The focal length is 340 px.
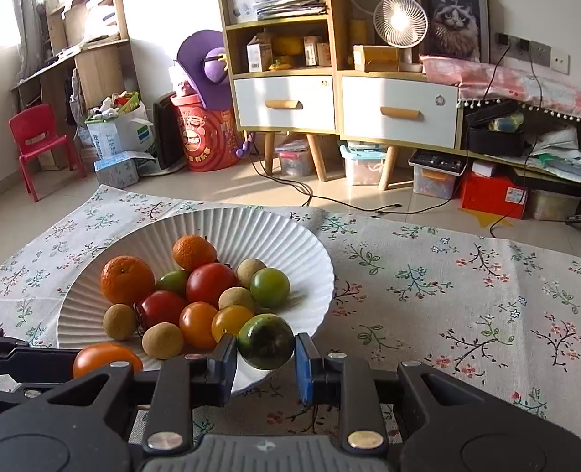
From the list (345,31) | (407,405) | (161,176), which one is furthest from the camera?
(161,176)

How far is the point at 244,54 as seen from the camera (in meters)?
1.097

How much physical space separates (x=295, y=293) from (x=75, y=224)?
14.45 inches

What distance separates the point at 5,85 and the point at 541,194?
299.7 cm

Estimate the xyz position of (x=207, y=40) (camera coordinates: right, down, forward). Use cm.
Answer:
(-30.7, -77.6, 114.9)

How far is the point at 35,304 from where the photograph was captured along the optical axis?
0.909ft

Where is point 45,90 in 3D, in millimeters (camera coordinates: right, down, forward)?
(-1510, -964, 1590)

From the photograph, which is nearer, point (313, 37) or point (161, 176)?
point (313, 37)

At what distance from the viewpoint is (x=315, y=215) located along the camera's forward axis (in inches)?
14.28

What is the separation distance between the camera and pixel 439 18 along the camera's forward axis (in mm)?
918

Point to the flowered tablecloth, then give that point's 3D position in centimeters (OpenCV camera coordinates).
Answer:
(473, 299), at (15.0, 4.9, 24.6)

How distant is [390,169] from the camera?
43.08 inches

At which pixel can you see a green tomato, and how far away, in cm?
[266,340], 13.4 cm

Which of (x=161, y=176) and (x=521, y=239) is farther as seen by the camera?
(x=161, y=176)

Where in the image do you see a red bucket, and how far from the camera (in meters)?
(206,135), 1.322 meters

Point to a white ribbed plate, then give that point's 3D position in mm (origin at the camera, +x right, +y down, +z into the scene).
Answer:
[295, 236], at (4, 0, 277)

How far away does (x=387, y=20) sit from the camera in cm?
91.4

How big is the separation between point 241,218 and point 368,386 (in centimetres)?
24.8

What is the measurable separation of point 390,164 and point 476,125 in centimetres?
32.7

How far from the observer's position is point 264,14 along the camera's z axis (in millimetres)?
927

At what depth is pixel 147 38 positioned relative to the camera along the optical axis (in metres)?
1.418
